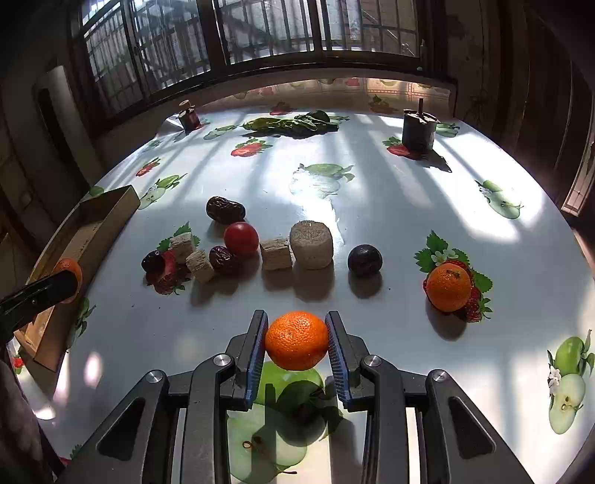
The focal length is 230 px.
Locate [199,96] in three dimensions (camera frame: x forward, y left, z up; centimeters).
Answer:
(105.0, 57.7, 97.4)

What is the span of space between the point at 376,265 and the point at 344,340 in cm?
8.5

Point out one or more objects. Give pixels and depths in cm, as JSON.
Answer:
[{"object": "round tabletop", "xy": [391, 209], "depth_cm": 21.9}, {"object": "tomato", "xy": [241, 238], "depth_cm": 18.4}, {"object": "plum", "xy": [364, 260], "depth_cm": 16.1}]

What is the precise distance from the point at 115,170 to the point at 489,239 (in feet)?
2.478

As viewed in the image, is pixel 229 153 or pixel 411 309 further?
pixel 229 153

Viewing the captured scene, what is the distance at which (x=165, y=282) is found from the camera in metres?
0.194

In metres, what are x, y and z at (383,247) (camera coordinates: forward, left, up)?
(0.188, -0.078, 0.008)

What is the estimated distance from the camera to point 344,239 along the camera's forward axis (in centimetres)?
20.0

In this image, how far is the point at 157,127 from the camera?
3.966 feet

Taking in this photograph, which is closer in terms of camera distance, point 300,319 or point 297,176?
point 300,319

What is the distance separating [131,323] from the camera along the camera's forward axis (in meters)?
0.167

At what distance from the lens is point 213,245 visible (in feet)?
0.712

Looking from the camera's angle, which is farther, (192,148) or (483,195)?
(192,148)

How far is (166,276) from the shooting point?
0.651 ft

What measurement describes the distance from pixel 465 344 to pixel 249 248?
187 mm

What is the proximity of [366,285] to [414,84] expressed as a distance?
0.578 m

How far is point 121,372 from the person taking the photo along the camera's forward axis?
0.135 meters

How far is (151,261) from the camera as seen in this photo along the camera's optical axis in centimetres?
19.6
